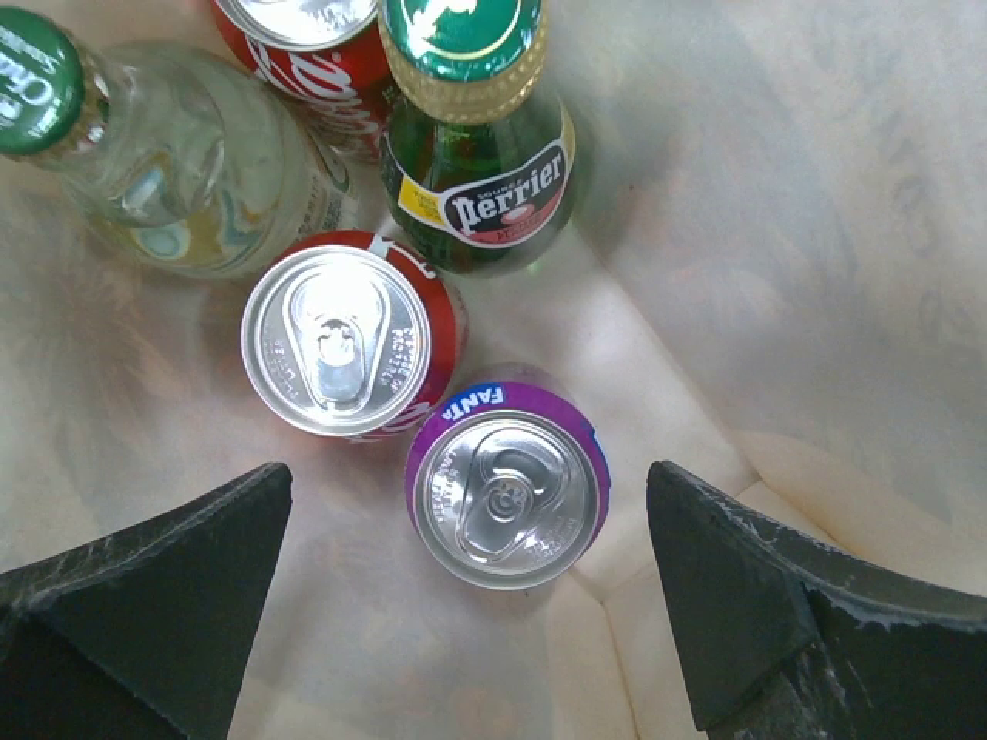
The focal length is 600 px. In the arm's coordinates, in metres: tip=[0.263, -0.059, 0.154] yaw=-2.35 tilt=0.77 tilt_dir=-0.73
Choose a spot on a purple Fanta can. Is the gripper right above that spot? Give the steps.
Purple Fanta can: pixel (505, 474)
Spot straight below the gripper: (476, 453)
Gap right in the picture ~ 0.008 m
Gap up in the picture ~ -0.006 m
Picture right, in the arm's axes = (cos(yaw), sin(yaw)) = (cos(-2.35), sin(-2.35)) = (-0.703, -0.711)
Picture up, in the arm's axes = (-sin(yaw), cos(yaw)) = (0.711, -0.703)
Move = gap right * picture right + gap up * picture up = 0.008 * (-0.703, -0.711) + (-0.006) * (0.711, -0.703) = (-0.010, -0.001) m
Target = tip + move = (0.263, -0.059) + (-0.010, -0.001) = (0.253, -0.060) m
Length of the move = sqrt((-0.010)**2 + (-0.001)**2) = 0.010 m
Lined up (within 0.02 m)? 0.010 < 0.02, so yes
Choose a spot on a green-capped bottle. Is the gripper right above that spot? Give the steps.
Green-capped bottle: pixel (190, 168)
Spot straight below the gripper: (476, 453)
Gap right in the picture ~ -0.069 m
Gap up in the picture ~ 0.075 m
Picture right, in the arm's axes = (cos(yaw), sin(yaw)) = (cos(-2.35), sin(-2.35)) = (-0.703, -0.711)
Picture up, in the arm's axes = (-sin(yaw), cos(yaw)) = (0.711, -0.703)
Move = gap right * picture right + gap up * picture up = -0.069 * (-0.703, -0.711) + 0.075 * (0.711, -0.703) = (0.102, -0.004) m
Target = tip + move = (0.263, -0.059) + (0.102, -0.004) = (0.365, -0.063) m
Length of the move = sqrt(0.102**2 + (-0.004)**2) = 0.102 m
Lined up (within 0.02 m)? 0.102 >= 0.02, so no
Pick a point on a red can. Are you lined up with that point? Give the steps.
Red can: pixel (355, 327)
Spot straight below the gripper: (476, 453)
Gap right in the picture ~ -0.034 m
Gap up in the picture ~ 0.037 m
Picture right, in the arm's axes = (cos(yaw), sin(yaw)) = (cos(-2.35), sin(-2.35)) = (-0.703, -0.711)
Picture up, in the arm's axes = (-sin(yaw), cos(yaw)) = (0.711, -0.703)
Move = gap right * picture right + gap up * picture up = -0.034 * (-0.703, -0.711) + 0.037 * (0.711, -0.703) = (0.050, -0.002) m
Target = tip + move = (0.263, -0.059) + (0.050, -0.002) = (0.313, -0.061) m
Length of the move = sqrt(0.050**2 + (-0.002)**2) = 0.050 m
Lined up (within 0.02 m)? 0.050 >= 0.02, so no
